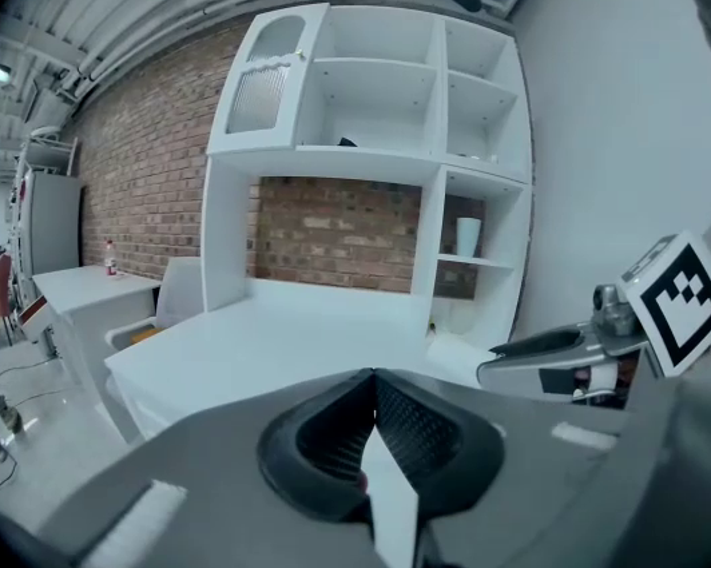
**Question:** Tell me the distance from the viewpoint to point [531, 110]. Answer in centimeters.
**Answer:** Depth: 60.4 centimeters.

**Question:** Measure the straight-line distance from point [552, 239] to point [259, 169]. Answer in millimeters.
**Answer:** About 1229 millimeters.

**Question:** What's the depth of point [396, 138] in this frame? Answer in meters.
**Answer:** Roughly 0.679 meters.

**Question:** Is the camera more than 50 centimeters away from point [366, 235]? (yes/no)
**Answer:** yes

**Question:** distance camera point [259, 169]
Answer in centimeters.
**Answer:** I'd say 67.7 centimeters.

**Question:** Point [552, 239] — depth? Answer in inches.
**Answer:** About 24.3 inches.

